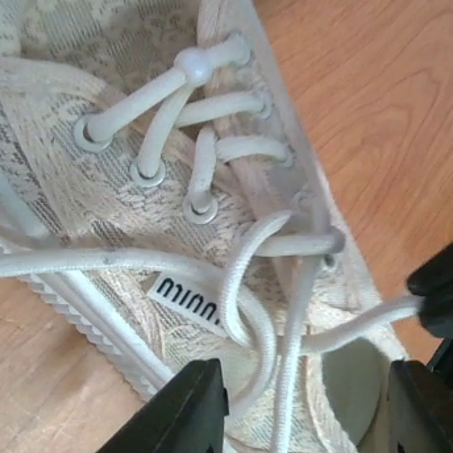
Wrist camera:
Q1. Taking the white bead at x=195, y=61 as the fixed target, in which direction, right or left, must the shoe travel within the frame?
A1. Right

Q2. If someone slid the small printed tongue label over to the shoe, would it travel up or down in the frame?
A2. Up

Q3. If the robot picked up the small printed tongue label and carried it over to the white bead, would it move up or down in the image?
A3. Up

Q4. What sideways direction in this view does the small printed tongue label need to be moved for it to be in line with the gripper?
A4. Right

